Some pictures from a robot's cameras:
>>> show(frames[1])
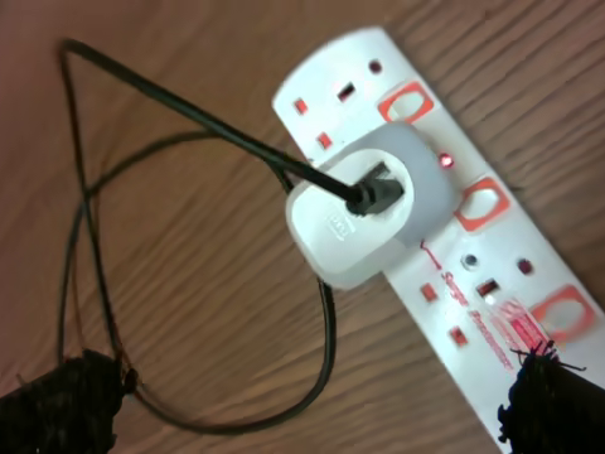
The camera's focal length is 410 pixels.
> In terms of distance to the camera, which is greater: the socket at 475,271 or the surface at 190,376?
surface at 190,376
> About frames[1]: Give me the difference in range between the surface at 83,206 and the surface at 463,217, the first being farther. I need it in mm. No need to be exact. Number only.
151
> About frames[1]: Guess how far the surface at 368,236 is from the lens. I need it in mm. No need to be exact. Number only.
158
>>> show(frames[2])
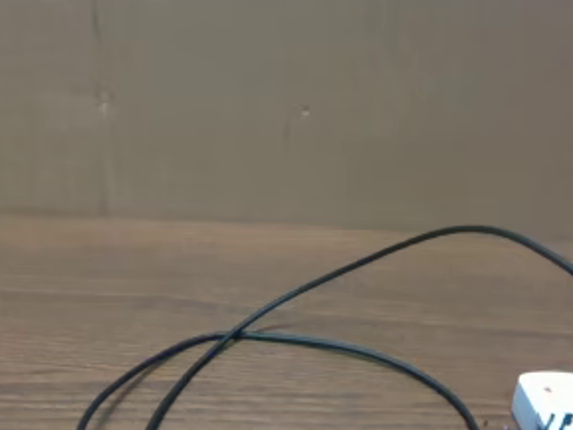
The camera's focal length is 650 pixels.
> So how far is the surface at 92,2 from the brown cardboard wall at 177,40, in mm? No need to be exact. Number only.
84
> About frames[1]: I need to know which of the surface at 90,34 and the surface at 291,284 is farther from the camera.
surface at 90,34
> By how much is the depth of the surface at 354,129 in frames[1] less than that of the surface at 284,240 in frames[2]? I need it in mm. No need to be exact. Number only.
415
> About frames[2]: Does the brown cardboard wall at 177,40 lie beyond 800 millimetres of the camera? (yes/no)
no
